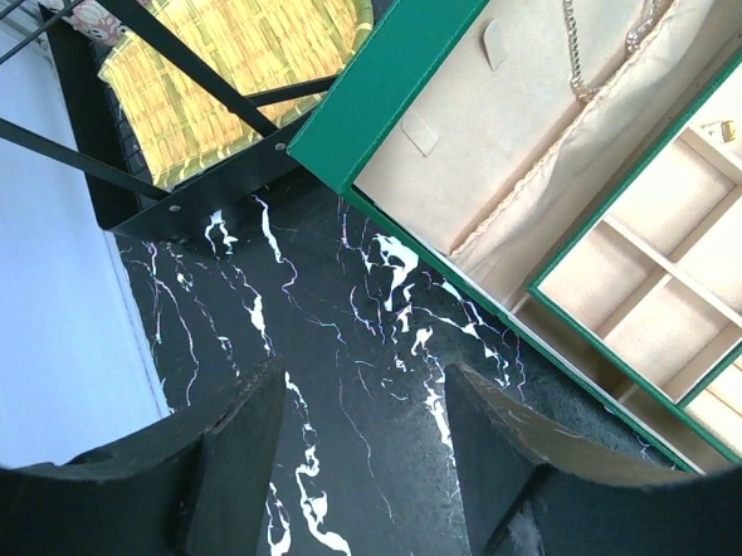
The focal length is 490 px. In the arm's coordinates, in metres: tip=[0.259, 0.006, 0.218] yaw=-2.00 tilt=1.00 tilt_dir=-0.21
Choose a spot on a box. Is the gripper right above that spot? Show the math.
Box: pixel (455, 132)
Spot straight below the gripper: (461, 362)
Gap right in the image ≈ 0.021 m
Gap up in the image ≈ 0.096 m
Image right, in the arm's axes = (cos(yaw), sin(yaw)) = (cos(-2.00), sin(-2.00)) = (-0.416, -0.909)
Image up, in the arm's axes = (-sin(yaw), cos(yaw)) = (0.909, -0.416)
Move = gap right × image right + gap up × image up = 0.021 × (-0.416, -0.909) + 0.096 × (0.909, -0.416) = (0.079, -0.059) m
Target = tip + move = (0.259, 0.006) + (0.079, -0.059) = (0.338, -0.053) m
Distance to move = √(0.079² + (-0.059)²) = 0.099 m
Lined up (within 0.02 m)? 0.099 ≥ 0.02, so no
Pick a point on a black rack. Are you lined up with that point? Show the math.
Black rack: pixel (184, 204)
Spot straight below the gripper: (461, 362)
Gap right in the image ≈ -0.196 m
Gap up in the image ≈ 0.114 m
Image right, in the arm's axes = (cos(yaw), sin(yaw)) = (cos(-2.00), sin(-2.00)) = (-0.416, -0.909)
Image up, in the arm's axes = (-sin(yaw), cos(yaw)) = (0.909, -0.416)
Move = gap right × image right + gap up × image up = -0.196 × (-0.416, -0.909) + 0.114 × (0.909, -0.416) = (0.185, 0.131) m
Target = tip + move = (0.259, 0.006) + (0.185, 0.131) = (0.444, 0.137) m
Distance to move = √(0.185² + 0.131²) = 0.227 m
Lined up (within 0.02 m)? 0.227 ≥ 0.02, so no
